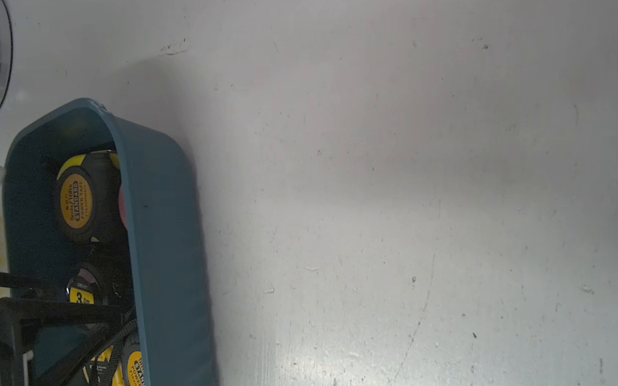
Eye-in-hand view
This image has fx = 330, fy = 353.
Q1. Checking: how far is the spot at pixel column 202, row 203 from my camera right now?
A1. Its depth is about 24.3 cm.

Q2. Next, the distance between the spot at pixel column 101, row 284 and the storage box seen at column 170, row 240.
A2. The distance is about 8.7 cm.

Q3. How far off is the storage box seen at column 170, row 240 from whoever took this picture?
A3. Estimated at 21.5 cm.

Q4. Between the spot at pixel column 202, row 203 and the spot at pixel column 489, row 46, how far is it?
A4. It's about 19.5 cm.

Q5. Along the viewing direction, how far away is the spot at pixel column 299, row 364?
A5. The camera is 20.9 cm from the spot at pixel column 299, row 364.

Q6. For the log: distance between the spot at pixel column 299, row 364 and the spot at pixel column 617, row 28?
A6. My estimate is 22.2 cm.

